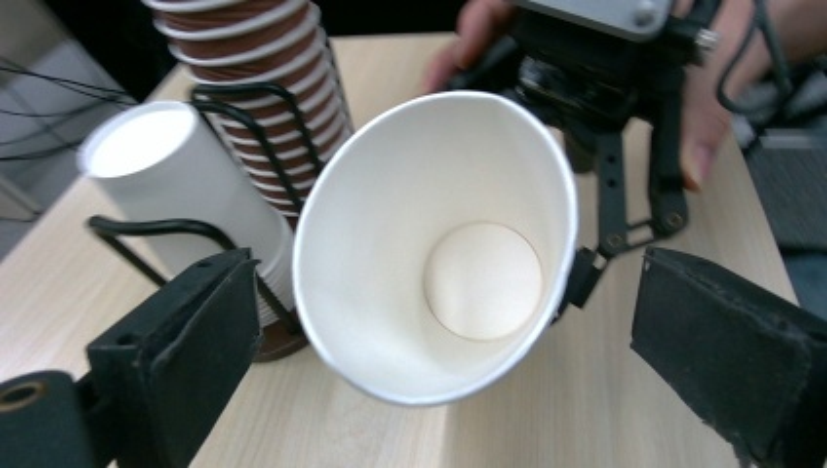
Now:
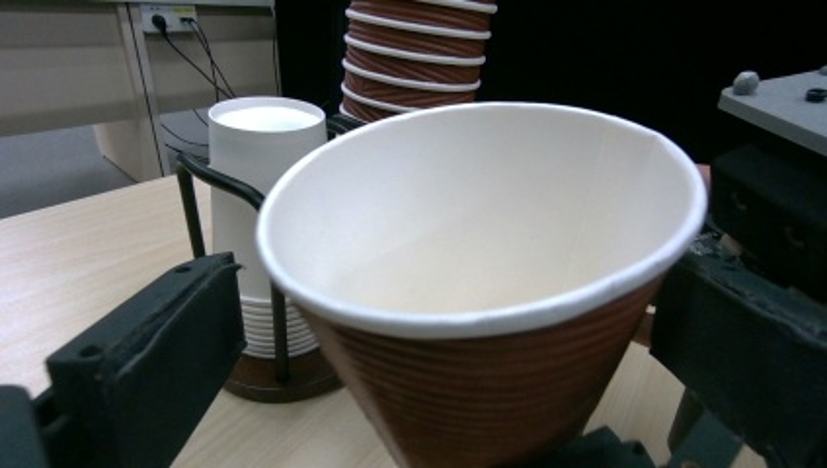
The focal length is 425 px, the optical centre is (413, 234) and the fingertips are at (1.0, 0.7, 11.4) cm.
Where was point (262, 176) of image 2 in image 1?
[180, 202]
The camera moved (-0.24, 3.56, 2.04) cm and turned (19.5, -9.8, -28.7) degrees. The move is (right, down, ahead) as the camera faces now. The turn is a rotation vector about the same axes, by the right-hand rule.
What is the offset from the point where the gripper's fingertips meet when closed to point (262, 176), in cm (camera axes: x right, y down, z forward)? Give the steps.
Match in image 1: (180, 202)
Lens distortion: small
Corrected for the turn = (180, 202) rotated by (-19.5, 9.8, 28.7) degrees = (272, 256)
Disparity in y = 256 - 176 = 80 px
Pixels from centre = 256 - 234 = 22 px
Depth = (focal length · move down - pixels from centre · move ahead) / disparity = (425 · 3.56 - 22 · 2.04) / 80 = (1513 - 44.88) / 80 = 1468.12 / 80 = 18.4 cm
Right of the camera = (x - centre x) · depth / focal length = (262 - 413) · 18.4 / 425 = -6.5 cm
Down from the camera = (y - centre y) · depth / focal length = (176 - 234) · 18.4 / 425 = -2.5 cm
Offset = (right, down, depth) - fingertips = (-6.5, -2.5, 18.4) - (1.0, 0.7, 11.4) = (-7.5, -3.2, 7.0) cm
Between the fingers? no
